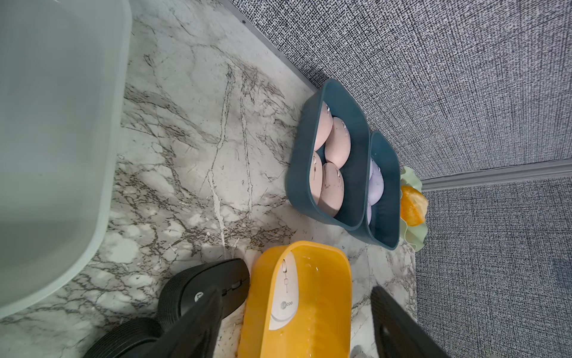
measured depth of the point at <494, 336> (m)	0.56
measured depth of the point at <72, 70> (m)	0.18
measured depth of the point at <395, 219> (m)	0.47
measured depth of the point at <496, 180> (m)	0.65
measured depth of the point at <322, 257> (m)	0.32
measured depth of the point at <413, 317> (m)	0.62
